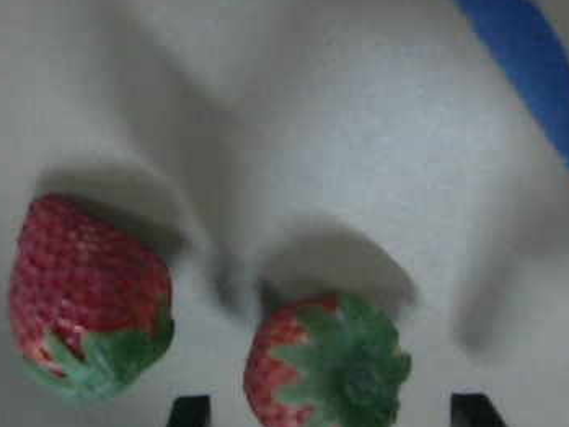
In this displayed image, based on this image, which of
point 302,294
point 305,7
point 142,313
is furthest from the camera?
point 302,294

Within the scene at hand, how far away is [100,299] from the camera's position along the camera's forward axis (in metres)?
0.135

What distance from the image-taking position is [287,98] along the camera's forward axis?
13.0cm

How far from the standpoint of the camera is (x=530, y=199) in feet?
0.452

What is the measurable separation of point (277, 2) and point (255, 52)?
0.010m

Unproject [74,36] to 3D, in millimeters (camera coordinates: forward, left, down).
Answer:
(128, 36, -30)

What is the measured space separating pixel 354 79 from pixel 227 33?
0.89 inches

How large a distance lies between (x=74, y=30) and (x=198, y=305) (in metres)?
0.067

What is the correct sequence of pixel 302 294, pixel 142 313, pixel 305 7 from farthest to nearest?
pixel 302 294 > pixel 142 313 > pixel 305 7

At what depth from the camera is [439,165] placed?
0.135 meters

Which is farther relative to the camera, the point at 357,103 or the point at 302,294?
the point at 302,294

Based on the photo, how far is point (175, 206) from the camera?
0.149 meters

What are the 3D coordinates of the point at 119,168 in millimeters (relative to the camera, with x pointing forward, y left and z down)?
(145, 32, -9)

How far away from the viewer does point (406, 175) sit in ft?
0.452

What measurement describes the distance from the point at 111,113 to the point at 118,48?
1.4 cm

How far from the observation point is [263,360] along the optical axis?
0.141m

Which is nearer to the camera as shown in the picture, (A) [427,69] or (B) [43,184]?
(A) [427,69]

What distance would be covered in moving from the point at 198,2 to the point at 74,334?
0.061 metres

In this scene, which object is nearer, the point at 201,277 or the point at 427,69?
the point at 427,69

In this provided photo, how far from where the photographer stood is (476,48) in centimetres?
12.0

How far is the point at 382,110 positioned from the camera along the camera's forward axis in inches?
5.10

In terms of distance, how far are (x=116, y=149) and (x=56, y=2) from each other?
30 mm

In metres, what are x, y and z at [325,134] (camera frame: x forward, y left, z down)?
(0.134, -0.007, -0.014)
